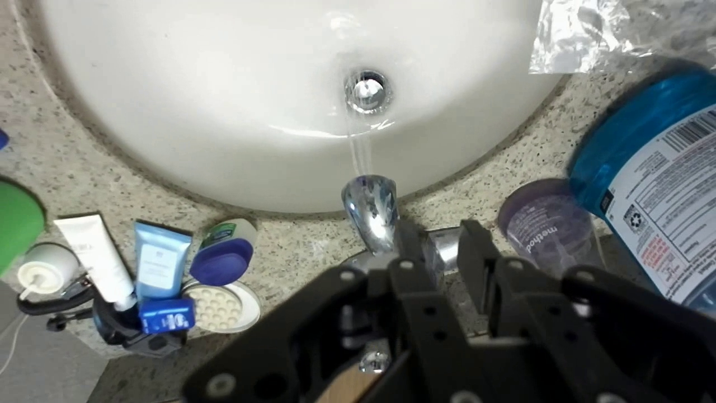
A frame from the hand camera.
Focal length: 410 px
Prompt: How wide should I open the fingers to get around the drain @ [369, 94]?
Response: Close to 49 mm.

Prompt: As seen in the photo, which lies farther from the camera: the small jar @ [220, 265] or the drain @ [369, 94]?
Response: The drain lies farther out.

